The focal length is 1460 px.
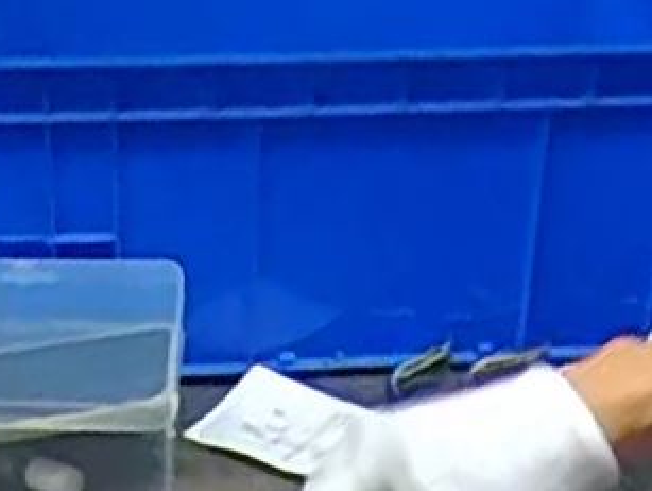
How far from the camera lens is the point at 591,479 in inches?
19.38

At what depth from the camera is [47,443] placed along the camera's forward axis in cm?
74.6

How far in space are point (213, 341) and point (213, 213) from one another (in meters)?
0.08

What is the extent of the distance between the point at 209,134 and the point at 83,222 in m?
0.09

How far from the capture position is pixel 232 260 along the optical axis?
0.88 metres

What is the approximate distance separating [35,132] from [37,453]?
18.0 cm

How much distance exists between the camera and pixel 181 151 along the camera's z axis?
827mm

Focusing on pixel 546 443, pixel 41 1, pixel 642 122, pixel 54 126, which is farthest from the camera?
pixel 41 1

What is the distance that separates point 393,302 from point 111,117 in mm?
250

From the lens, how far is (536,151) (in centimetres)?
90.4

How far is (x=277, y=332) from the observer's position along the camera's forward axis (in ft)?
3.04

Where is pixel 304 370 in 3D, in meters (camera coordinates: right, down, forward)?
(-0.013, 0.078, 0.917)

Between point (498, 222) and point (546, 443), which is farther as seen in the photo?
point (498, 222)

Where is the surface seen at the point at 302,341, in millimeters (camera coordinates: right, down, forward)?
(-15, 61, 933)

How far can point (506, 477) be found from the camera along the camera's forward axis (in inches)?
18.99

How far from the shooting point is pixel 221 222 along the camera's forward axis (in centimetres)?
86.2

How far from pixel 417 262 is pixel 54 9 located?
0.997ft

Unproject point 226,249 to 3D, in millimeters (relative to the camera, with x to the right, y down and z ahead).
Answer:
(-60, 3, 876)

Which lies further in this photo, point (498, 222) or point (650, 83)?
point (498, 222)

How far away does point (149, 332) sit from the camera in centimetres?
79.4

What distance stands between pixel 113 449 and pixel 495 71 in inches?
12.22

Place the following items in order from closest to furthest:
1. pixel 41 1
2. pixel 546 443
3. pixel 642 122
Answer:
pixel 546 443 → pixel 642 122 → pixel 41 1
